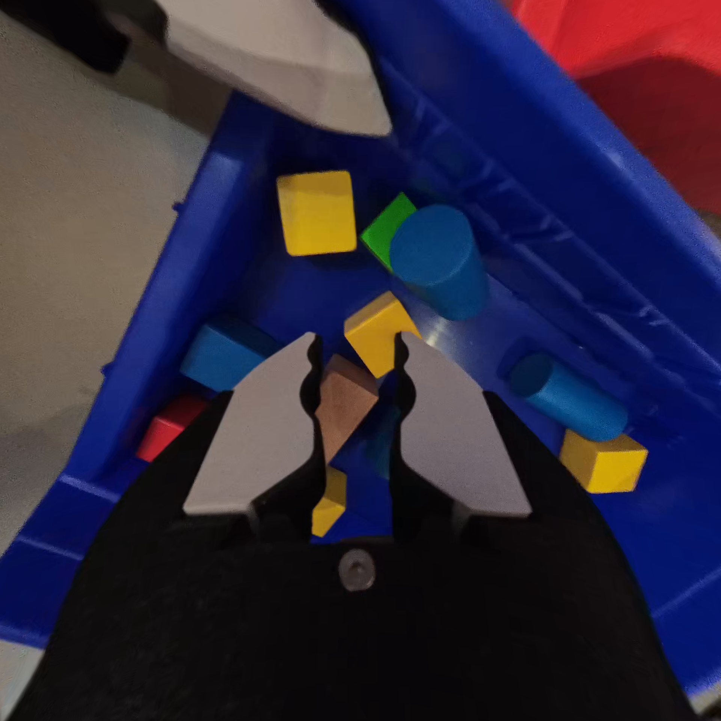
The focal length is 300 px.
In this picture, how far from the camera is the blue bin at (128, 390) in inches? Answer in a sentence.
Judging by eye, the blue bin at (128, 390) is 5.1 inches from the camera.

Depth ordering question: the spot at (77, 187) in front of the spot at (272, 570) relative to the camera?
no

Could you estimate how far the spot at (494, 305) is from the camera in inches? Tell me briefly.
The spot at (494, 305) is at a depth of 6.8 inches.

How far would I have to move to get from the blue bin at (128, 390) to the spot at (494, 305) in a straight line in inches? Answer in a sentence.
From the blue bin at (128, 390) to the spot at (494, 305) it is 7.3 inches.

For this image, determine the depth of the spot at (487, 248). Use inches. Answer in a sentence.
Seen from the camera, the spot at (487, 248) lies at a depth of 5.2 inches.

